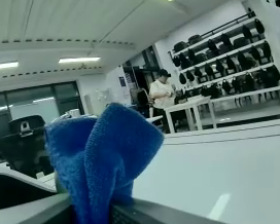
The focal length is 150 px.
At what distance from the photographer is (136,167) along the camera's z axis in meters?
0.100

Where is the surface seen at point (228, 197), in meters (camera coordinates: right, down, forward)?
(0.114, 0.102, 0.177)

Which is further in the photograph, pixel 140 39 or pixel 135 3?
pixel 140 39

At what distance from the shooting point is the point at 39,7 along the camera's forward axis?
183.9 cm

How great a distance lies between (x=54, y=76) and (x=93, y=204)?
16.062 ft

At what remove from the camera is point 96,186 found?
3.40 inches

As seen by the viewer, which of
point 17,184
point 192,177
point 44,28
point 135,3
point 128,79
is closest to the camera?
point 17,184

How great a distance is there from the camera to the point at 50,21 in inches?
90.33

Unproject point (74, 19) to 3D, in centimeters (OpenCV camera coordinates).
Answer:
(-115.0, -179.6, 254.9)

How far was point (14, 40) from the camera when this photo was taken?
222.5 cm

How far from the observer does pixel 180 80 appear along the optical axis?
11.578 feet

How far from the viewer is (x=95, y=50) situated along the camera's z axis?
3816mm

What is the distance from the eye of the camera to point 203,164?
28.4 cm

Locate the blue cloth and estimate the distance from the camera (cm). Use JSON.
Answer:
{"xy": [98, 158], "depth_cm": 9.0}

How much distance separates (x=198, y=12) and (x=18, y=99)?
16.828 ft

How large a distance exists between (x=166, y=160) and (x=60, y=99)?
4622 millimetres

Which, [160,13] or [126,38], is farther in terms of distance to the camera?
[126,38]

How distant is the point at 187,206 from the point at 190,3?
4053 mm
